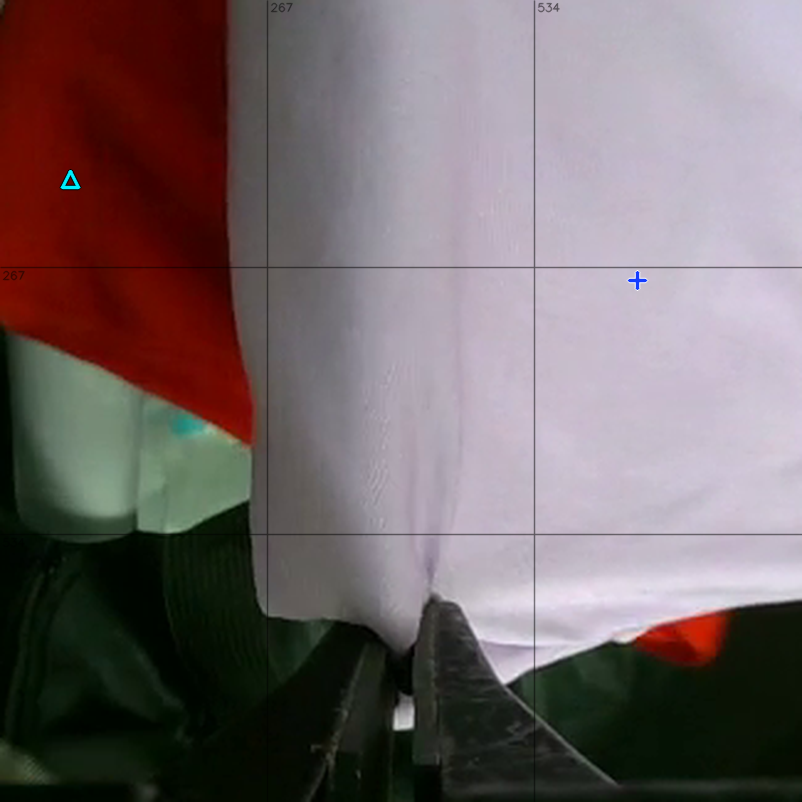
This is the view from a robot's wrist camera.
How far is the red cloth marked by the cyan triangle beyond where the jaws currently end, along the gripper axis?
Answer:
about 57 mm
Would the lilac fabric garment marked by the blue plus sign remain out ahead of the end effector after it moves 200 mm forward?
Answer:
no
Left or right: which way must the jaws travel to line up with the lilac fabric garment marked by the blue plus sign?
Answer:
right
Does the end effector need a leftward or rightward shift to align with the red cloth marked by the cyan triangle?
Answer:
left
